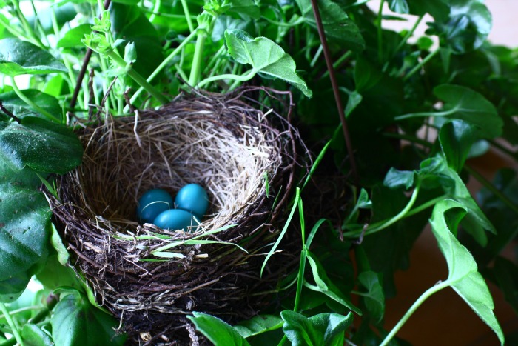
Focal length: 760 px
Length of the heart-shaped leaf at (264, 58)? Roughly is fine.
About 61 millimetres.
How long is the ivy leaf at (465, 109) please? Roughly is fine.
About 75 millimetres.
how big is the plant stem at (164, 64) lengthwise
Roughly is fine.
About 70 millimetres.
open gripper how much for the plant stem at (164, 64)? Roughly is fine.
About 4 millimetres.
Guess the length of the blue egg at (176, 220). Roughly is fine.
About 29 millimetres.
